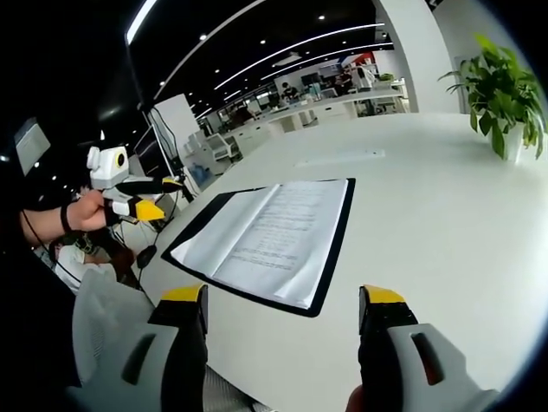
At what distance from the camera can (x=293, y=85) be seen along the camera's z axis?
4.886m

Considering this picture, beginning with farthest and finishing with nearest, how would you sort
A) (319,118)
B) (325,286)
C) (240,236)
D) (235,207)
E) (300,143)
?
(319,118) → (300,143) → (235,207) → (240,236) → (325,286)

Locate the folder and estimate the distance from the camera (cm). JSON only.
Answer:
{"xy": [274, 226], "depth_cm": 34.5}

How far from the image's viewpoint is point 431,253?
0.169 m

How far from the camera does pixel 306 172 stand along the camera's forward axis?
519 mm

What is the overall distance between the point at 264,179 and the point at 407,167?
43.6 centimetres

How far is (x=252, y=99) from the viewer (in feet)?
16.472

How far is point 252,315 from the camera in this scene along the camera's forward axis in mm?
216

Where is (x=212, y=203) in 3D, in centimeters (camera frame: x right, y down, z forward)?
(-21.4, -1.0, 61.4)

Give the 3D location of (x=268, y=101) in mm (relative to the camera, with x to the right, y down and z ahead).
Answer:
(-184, -3250, 5071)

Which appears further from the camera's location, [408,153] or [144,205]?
[408,153]

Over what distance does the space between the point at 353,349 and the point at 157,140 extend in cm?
78.8

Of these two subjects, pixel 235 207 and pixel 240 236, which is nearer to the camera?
pixel 240 236

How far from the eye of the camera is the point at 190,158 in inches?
159.65

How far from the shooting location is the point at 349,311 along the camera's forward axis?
170 mm

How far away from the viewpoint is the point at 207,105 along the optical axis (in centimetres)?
487.2

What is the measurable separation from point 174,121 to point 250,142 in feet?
8.331

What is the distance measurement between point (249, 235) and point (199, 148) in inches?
154.25
